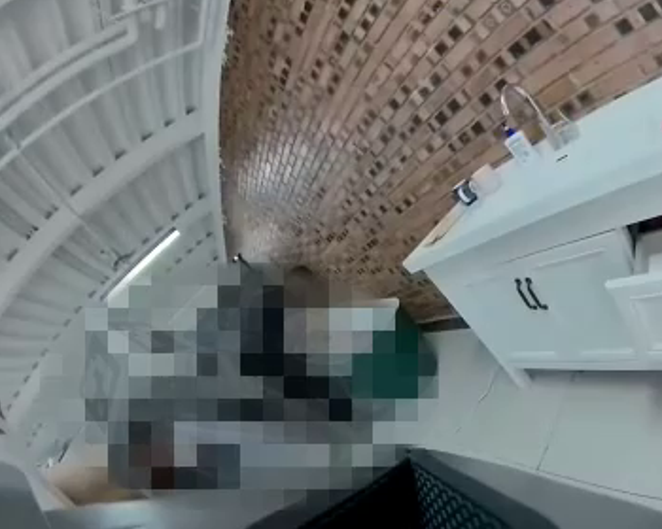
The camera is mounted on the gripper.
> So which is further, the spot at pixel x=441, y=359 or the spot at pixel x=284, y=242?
the spot at pixel x=284, y=242
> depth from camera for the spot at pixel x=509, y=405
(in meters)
0.98m
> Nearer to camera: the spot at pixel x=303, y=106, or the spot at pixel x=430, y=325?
the spot at pixel x=303, y=106
